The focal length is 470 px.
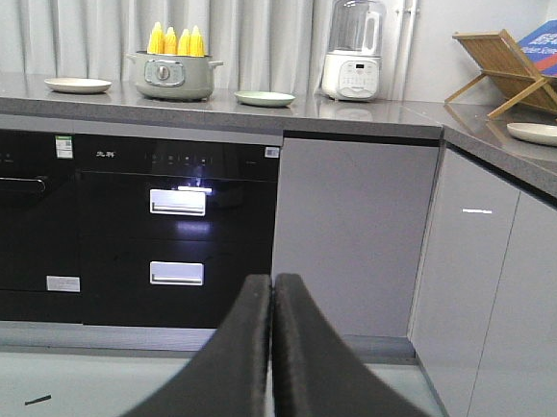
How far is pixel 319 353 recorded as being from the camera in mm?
82

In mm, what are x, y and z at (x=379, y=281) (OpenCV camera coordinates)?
(324, 233, 1545)

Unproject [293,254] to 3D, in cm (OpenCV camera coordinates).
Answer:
(4.8, 14.4, 150.0)

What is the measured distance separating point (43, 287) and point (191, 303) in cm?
45.9

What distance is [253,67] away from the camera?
1903 millimetres

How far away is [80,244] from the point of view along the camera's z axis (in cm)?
145.7

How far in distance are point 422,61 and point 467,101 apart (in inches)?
10.03

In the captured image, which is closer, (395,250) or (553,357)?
(553,357)

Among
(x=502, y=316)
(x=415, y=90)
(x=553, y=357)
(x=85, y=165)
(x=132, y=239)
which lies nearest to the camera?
(x=553, y=357)

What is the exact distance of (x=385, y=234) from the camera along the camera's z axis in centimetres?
148.4

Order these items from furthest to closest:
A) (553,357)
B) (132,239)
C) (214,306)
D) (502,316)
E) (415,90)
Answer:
(415,90) → (214,306) → (132,239) → (502,316) → (553,357)

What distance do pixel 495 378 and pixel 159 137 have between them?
103.0cm

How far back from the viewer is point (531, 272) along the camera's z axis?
0.927 meters

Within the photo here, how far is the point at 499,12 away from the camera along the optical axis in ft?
6.087

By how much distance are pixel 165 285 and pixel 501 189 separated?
1.011 metres

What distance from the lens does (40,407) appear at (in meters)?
1.356

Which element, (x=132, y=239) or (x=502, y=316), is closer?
(x=502, y=316)

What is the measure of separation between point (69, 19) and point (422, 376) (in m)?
1.810

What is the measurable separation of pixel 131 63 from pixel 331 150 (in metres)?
0.983

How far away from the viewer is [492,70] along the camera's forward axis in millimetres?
1759

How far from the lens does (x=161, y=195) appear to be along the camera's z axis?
4.644 feet

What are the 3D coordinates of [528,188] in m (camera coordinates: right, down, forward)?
(0.507, -0.041, 0.977)

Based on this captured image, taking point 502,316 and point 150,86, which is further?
point 150,86
